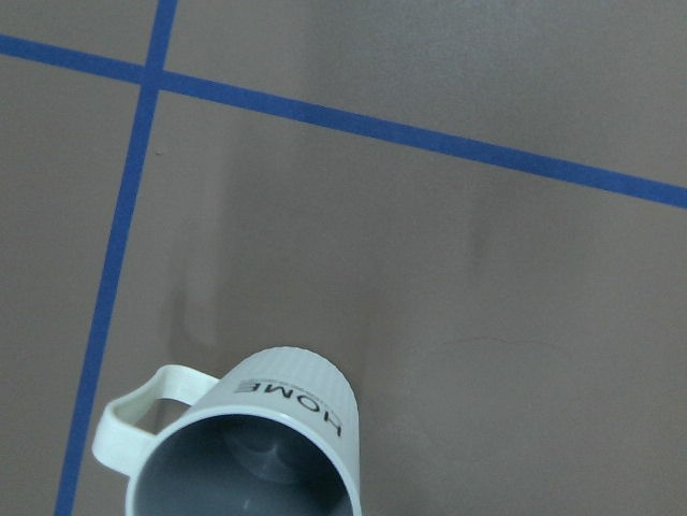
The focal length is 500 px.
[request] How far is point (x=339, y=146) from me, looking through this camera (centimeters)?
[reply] About 25.6 cm
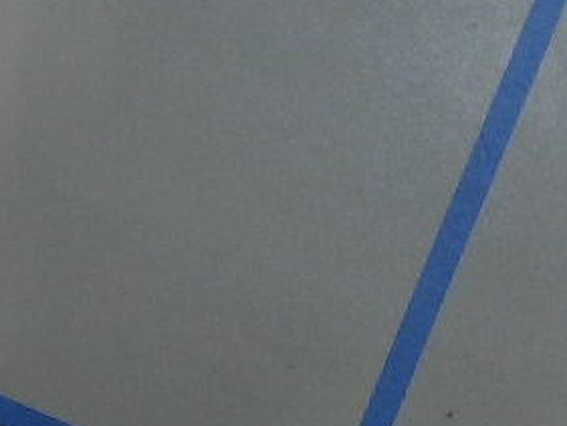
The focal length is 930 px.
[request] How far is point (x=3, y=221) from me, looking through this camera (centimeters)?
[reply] About 31.2 cm
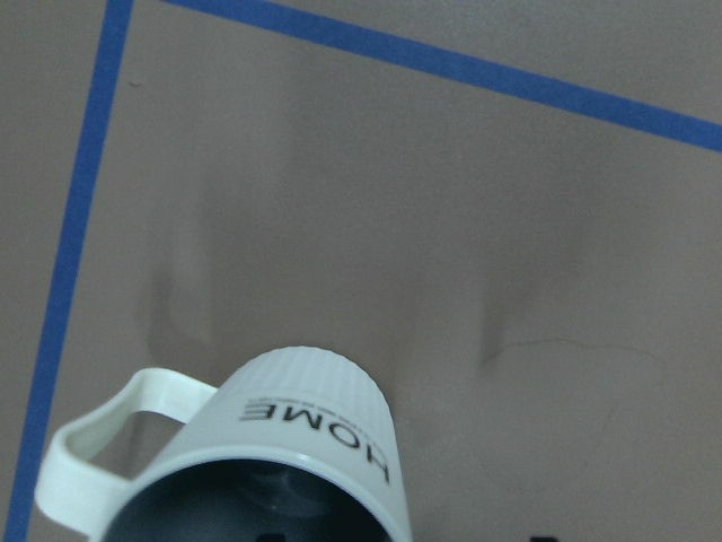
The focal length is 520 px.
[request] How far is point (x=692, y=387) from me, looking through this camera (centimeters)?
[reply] About 21.3 cm
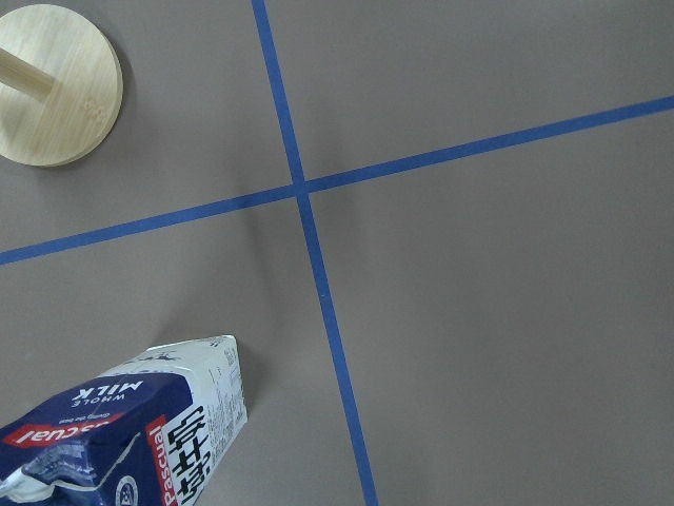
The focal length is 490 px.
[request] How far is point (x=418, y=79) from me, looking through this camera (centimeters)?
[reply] About 38.5 cm
